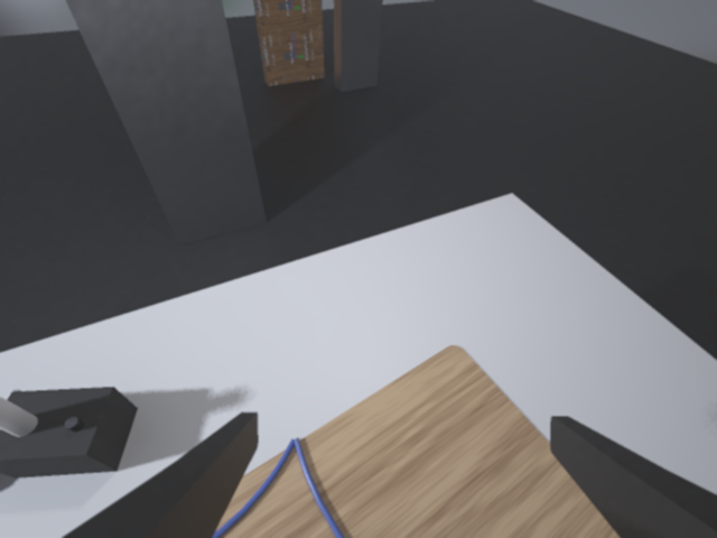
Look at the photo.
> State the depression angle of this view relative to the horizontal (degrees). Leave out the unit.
48
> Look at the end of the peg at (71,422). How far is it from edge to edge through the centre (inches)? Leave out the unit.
0.3
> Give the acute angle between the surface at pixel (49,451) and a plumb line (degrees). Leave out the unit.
88
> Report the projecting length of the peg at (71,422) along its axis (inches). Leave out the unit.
0.4
